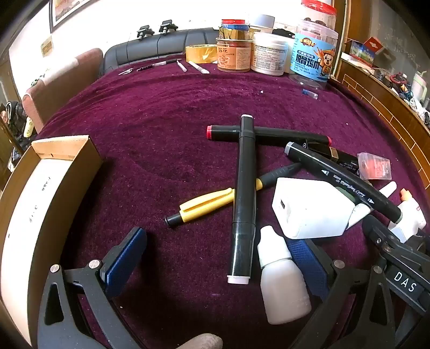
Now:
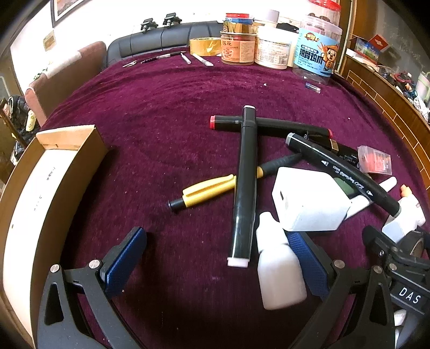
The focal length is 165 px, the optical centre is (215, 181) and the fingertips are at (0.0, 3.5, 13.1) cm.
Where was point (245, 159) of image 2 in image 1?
[244, 172]
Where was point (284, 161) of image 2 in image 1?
[284, 171]
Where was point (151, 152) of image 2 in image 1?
[147, 164]
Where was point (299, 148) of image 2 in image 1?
[299, 158]
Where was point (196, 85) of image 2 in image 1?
[192, 93]
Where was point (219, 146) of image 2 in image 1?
[217, 158]
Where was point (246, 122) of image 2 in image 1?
[243, 132]
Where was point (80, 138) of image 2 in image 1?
[74, 149]
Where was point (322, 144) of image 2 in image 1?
[322, 152]
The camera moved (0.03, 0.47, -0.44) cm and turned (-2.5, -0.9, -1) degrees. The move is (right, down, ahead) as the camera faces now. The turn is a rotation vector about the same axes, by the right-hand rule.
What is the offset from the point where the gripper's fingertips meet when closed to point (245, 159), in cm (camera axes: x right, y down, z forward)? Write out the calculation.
In image 1: (244, 172)
Lens distortion: small
Corrected for the turn = (244, 172) rotated by (2.5, 0.9, 1) degrees = (247, 165)
Parallax in y = 165 - 159 = 6 px, too small to triangulate
Depth by eye ≈ 11.9 cm
Right of the camera = (x - centre x) · depth / focal length = (245 - 215) · 11.9 / 165 = 2.2 cm
Down from the camera = (y - centre y) · depth / focal length = (159 - 181) · 11.9 / 165 = -1.6 cm
From the fingertips = (right, down, depth) - fingertips = (2.2, -1.6, 11.9) - (0.0, 3.5, 13.1) = (2.2, -5.1, -1.2) cm
Between the fingers? no
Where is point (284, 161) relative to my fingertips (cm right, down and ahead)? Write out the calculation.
In image 1: (284, 171)
Lens distortion: small
Corrected for the turn = (284, 171) rotated by (2.5, 0.9, 1) degrees = (288, 165)
Parallax in x = 288 - 284 = 4 px, too small to triangulate
Depth by eye ≈ 13.7 cm
Right of the camera ≈ 6.1 cm
Down from the camera ≈ -1.8 cm
From the fingertips = (right, down, depth) - fingertips = (6.1, -1.8, 13.7) - (0.0, 3.5, 13.1) = (6.1, -5.3, 0.6) cm
Between the fingers? no
